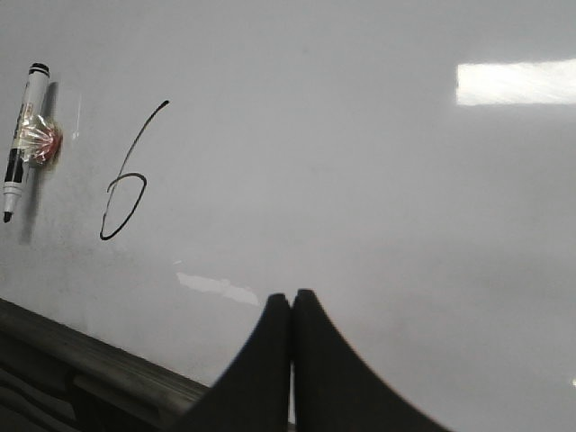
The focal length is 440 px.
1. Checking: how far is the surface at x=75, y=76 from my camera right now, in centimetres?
Roughly 39.8 centimetres.
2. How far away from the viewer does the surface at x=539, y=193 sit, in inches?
Looks like 7.7 inches.
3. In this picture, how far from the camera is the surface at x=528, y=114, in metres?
0.206 metres, roughly.
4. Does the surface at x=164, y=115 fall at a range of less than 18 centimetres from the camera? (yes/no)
No
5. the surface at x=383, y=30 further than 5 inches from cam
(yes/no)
Yes
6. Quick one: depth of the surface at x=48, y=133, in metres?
The depth is 0.373 metres.
